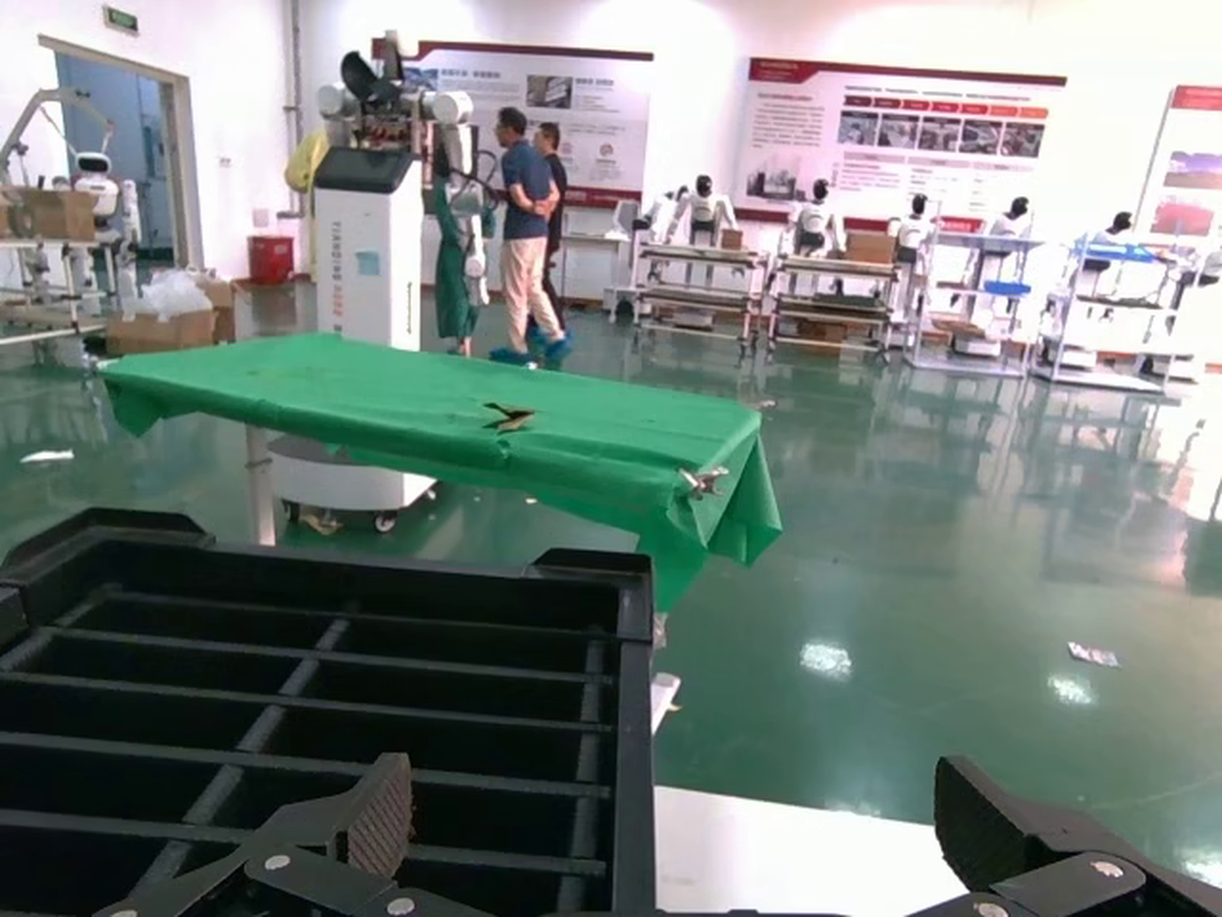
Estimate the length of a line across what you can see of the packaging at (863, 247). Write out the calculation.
Physical span ≈ 35.5 cm
Opposite edges: (846, 247), (894, 247)
Span in pixels = 894 - 846 = 48 px
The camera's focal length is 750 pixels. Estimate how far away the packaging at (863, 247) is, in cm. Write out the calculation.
Distance from the camera = focal length · physical span / span in pixels = 750 · 35.5 / 48 = 554.7 cm
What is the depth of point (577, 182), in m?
6.295
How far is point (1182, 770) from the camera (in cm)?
170.1
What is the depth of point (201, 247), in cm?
605.7
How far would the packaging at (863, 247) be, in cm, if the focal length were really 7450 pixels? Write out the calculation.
Distance from the camera = focal length · physical span / span in pixels = 7450 · 35.5 / 48 = 5509.9 cm
